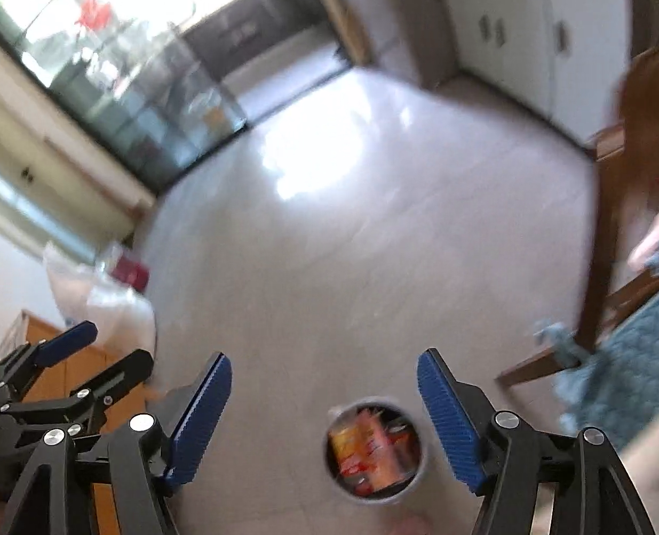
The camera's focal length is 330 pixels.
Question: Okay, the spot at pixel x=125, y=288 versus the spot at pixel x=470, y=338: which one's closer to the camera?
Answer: The spot at pixel x=470, y=338.

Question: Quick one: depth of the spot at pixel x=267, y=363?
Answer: 1.04 metres.

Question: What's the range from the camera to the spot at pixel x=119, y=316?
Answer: 1.10 metres.

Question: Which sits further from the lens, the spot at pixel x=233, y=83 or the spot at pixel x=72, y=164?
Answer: The spot at pixel x=233, y=83.

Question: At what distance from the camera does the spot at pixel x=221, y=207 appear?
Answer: 1.60 metres.

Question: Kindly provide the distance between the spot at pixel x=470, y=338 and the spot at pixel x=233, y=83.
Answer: 2.86 metres.

